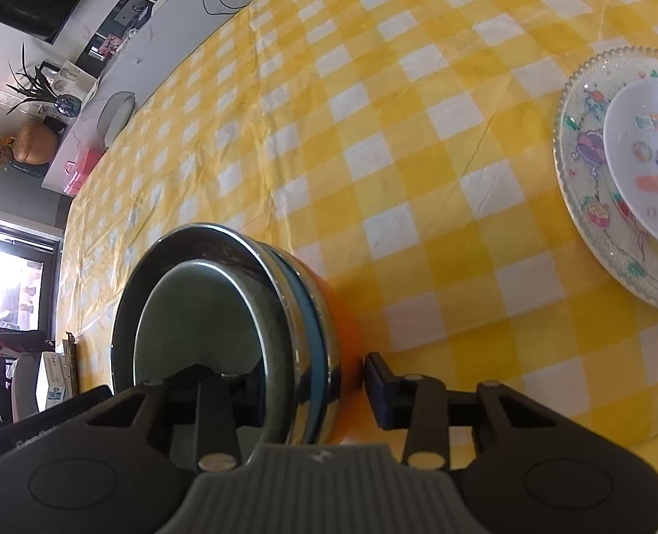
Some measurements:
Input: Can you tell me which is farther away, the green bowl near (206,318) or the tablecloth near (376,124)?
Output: the tablecloth
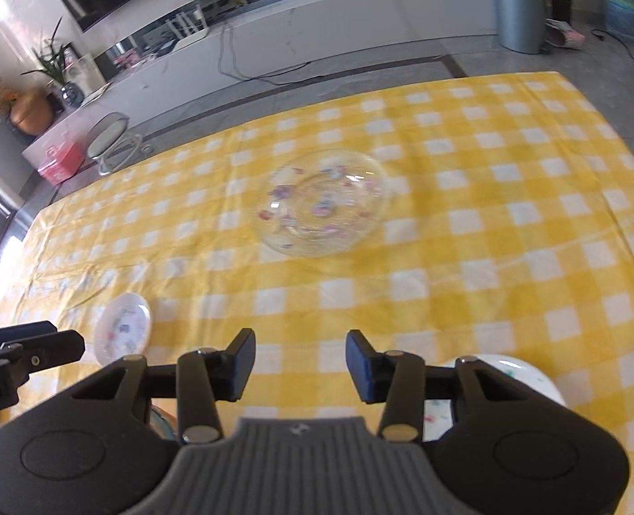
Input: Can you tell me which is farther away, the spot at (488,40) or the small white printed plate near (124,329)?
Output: the spot at (488,40)
